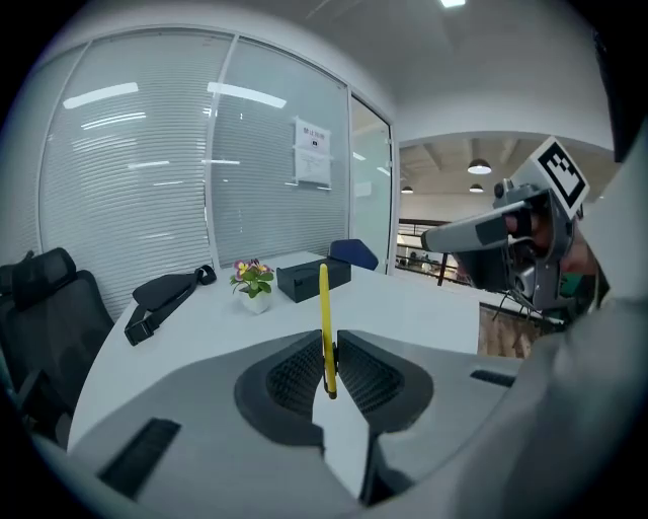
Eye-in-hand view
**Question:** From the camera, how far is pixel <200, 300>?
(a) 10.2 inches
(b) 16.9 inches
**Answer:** b

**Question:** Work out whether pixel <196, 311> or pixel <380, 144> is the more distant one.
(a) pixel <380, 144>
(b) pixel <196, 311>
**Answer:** a

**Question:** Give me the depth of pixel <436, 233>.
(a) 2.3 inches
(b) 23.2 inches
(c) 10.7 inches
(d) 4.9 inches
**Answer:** d

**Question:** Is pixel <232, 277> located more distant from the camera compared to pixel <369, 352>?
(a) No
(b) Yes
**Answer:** b

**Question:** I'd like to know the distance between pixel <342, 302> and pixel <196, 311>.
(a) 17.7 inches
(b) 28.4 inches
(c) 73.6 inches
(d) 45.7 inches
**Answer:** a

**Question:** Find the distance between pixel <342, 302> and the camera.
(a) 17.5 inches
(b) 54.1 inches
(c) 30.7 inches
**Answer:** a

